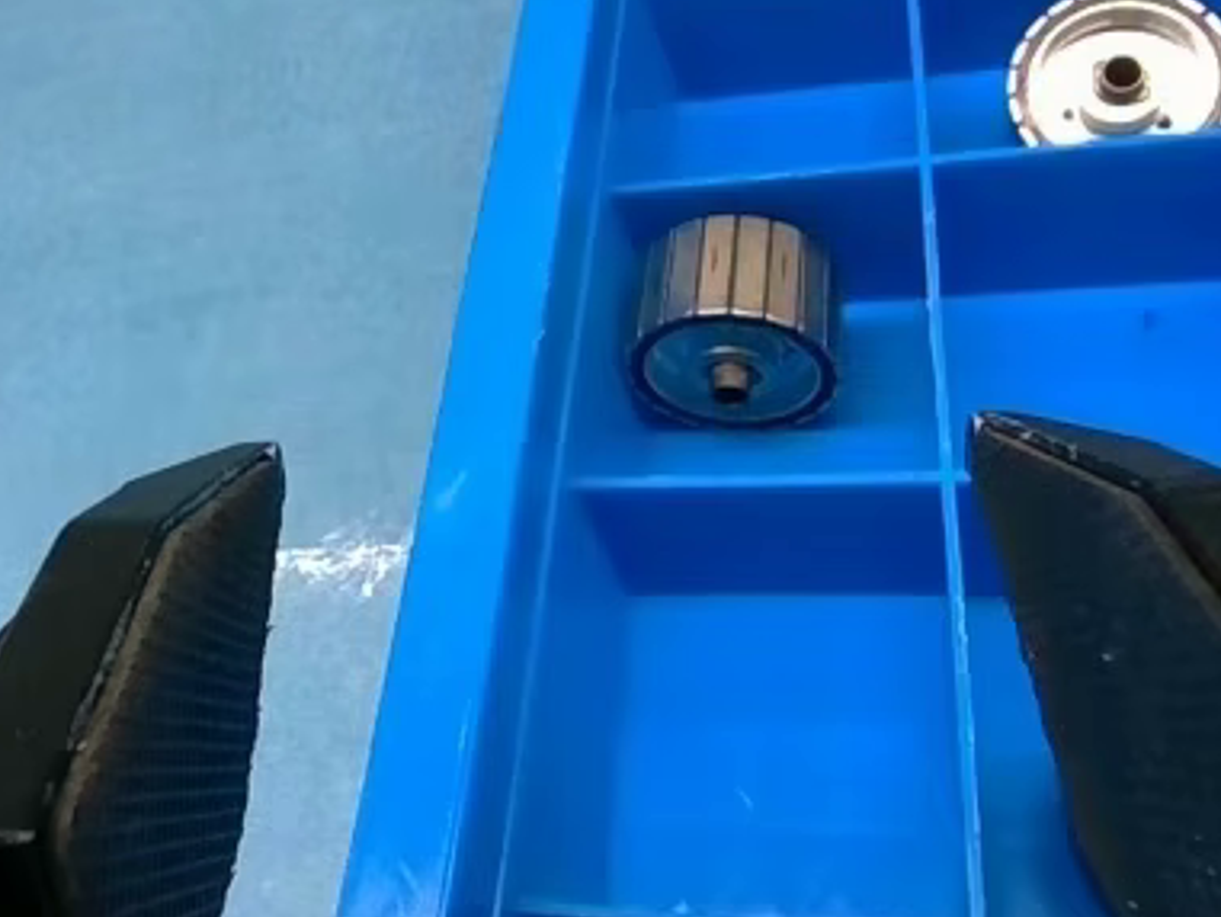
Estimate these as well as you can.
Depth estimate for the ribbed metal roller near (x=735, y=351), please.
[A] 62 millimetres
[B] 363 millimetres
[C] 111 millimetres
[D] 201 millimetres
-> [D]
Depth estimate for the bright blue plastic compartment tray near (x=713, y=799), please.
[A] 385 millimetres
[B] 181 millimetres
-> [B]
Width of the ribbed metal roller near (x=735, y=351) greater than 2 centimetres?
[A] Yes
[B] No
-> [A]
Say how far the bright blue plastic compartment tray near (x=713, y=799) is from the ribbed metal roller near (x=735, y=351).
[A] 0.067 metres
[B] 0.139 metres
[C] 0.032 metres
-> [A]
